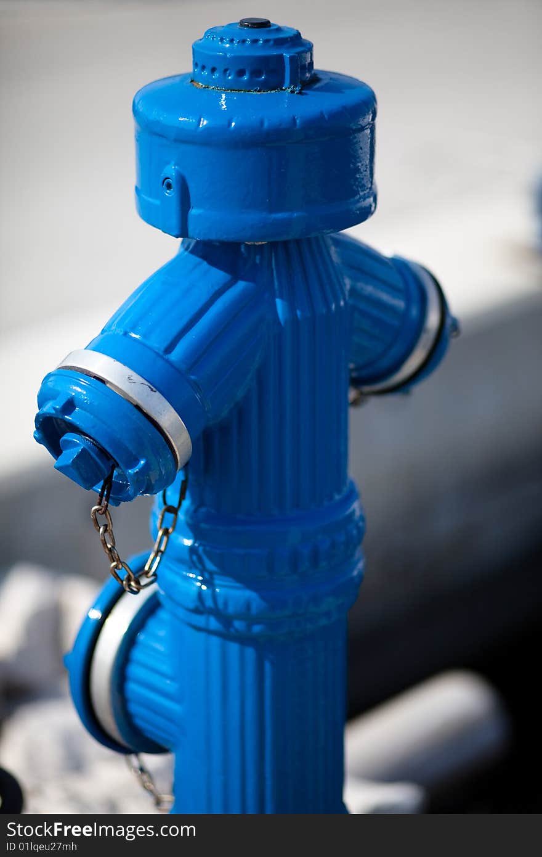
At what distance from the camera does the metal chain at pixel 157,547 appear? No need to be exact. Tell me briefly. 1.5 m from the camera.
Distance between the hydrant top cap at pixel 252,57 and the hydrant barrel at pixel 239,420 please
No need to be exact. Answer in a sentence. I'd say 0.3 m.
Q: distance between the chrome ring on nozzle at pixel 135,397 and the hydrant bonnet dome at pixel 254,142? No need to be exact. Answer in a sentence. That's roughly 0.2 m.
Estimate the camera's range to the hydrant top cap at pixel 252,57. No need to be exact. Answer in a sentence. The camera is 1.5 m from the hydrant top cap at pixel 252,57.
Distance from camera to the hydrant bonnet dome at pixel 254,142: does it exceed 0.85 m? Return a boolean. true
